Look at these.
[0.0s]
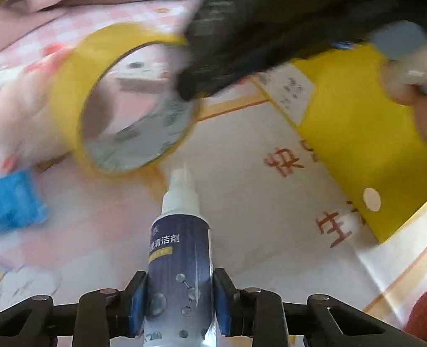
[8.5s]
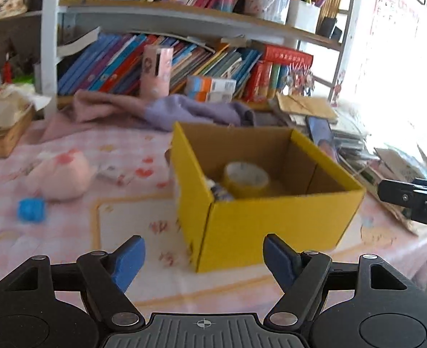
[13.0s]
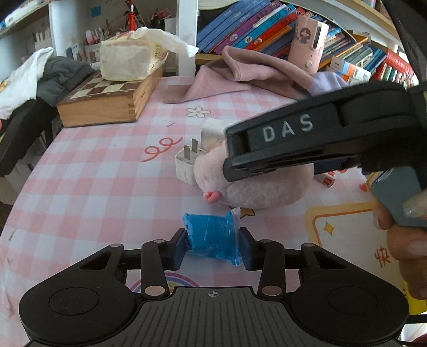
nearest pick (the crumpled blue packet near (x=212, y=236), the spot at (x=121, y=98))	The crumpled blue packet near (x=212, y=236).
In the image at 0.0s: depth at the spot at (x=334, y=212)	8.6 inches.
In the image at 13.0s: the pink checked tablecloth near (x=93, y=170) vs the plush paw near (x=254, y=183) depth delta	2.3 inches.
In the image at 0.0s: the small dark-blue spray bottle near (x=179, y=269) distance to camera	4.7 inches.
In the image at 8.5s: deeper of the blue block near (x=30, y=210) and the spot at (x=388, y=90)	The spot at (x=388, y=90).
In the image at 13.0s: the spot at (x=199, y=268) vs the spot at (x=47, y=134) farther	The spot at (x=47, y=134).
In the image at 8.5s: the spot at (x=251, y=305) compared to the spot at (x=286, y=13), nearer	The spot at (x=251, y=305).
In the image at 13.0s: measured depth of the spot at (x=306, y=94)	15.1 inches.
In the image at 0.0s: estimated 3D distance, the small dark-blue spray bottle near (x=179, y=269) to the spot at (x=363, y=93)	6.4 inches.
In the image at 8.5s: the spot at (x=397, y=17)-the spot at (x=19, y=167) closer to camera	The spot at (x=19, y=167).
